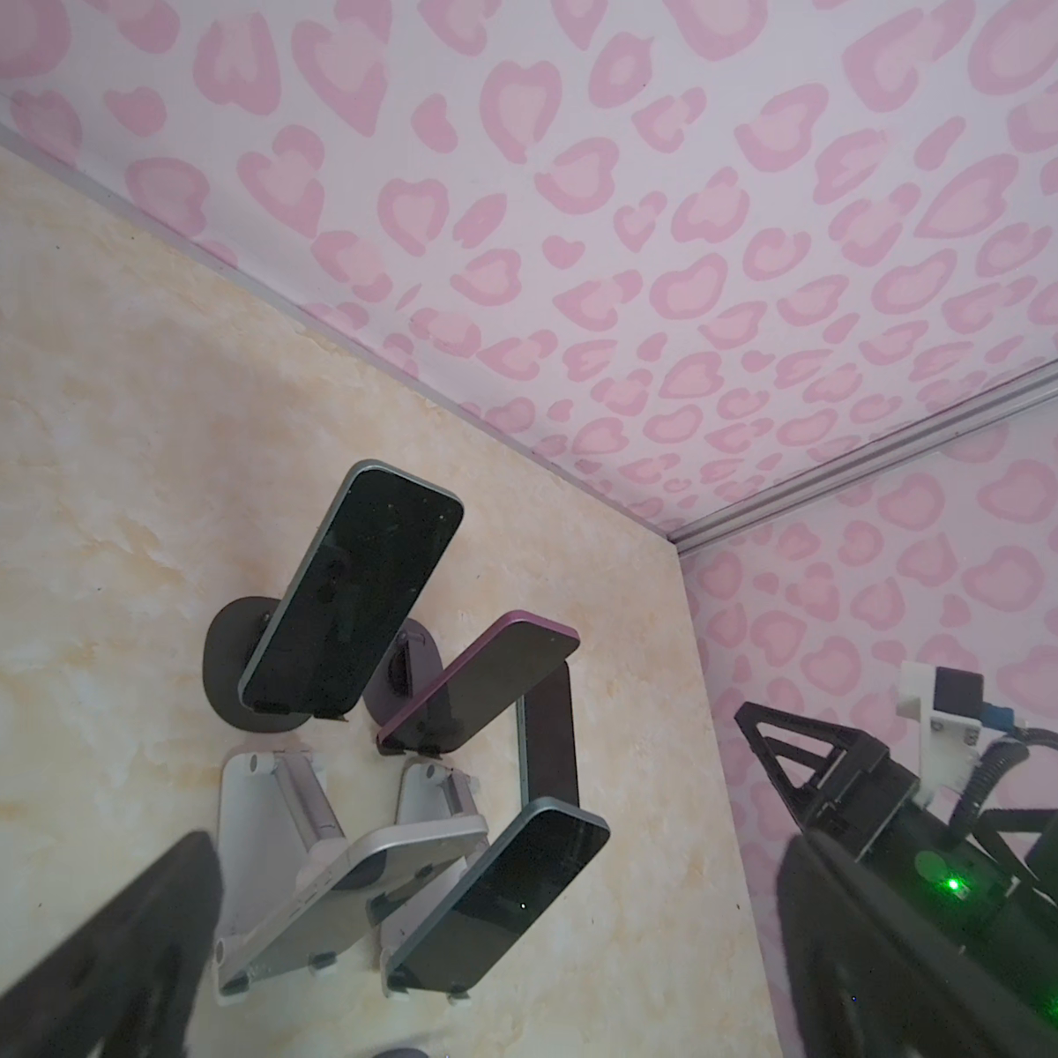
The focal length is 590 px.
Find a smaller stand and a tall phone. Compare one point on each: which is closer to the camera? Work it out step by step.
Smaller stand: at (412, 666), depth ≈ 45.0 cm
Tall phone: at (389, 526), depth ≈ 30.7 cm
Depths: 30.7 < 45.0
Closer to the camera: tall phone
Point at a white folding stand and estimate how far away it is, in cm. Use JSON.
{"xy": [435, 791], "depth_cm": 42.8}
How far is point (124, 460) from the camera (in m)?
0.37
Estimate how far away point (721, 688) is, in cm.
87.6
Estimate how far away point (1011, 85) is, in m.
0.43
